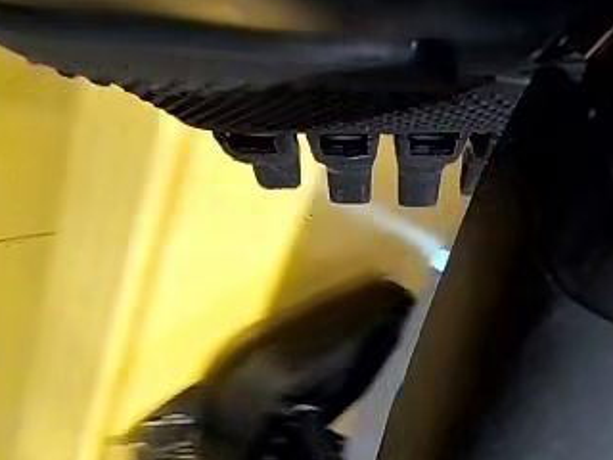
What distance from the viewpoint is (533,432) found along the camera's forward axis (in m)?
0.07

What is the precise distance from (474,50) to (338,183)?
0.09 m

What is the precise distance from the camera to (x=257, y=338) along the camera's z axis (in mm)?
404

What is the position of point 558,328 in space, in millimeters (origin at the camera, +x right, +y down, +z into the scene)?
(30, 12, 65)

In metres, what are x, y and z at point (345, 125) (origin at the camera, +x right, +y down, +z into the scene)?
(0.006, -0.017, 0.093)

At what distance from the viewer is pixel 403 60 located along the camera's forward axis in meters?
0.06

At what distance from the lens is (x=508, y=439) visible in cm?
7.4

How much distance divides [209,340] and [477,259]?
308 millimetres

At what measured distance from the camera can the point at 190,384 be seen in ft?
1.24

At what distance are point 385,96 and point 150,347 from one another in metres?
0.28

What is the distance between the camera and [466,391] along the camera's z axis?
0.08 meters

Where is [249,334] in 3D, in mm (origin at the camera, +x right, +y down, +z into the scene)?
(-36, 70, 398)

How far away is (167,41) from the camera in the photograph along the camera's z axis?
0.07 metres

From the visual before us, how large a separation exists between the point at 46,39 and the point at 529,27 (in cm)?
5.2

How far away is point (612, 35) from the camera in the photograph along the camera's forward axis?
58 millimetres

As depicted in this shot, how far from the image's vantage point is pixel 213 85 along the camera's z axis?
0.247ft

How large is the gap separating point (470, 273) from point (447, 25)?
32mm
